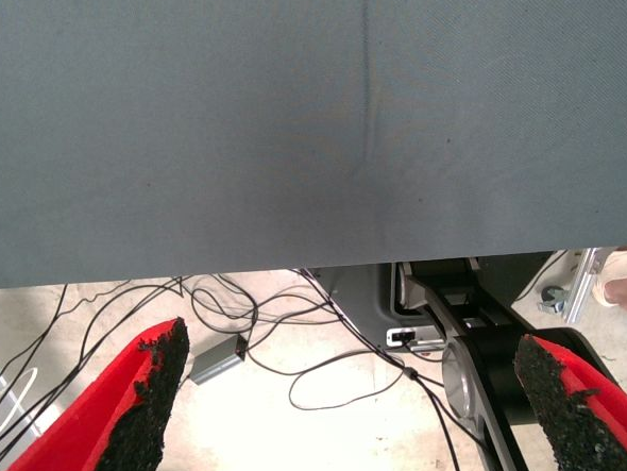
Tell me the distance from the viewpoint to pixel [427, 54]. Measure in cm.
20.8
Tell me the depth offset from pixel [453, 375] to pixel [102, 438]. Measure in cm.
-51.5
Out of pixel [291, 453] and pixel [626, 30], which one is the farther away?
pixel [291, 453]
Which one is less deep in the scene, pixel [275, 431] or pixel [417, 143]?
pixel [417, 143]
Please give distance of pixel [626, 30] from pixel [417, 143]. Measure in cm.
11.4
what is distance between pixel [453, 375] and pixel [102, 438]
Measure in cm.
58.8
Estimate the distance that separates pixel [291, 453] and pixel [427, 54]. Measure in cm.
186.2
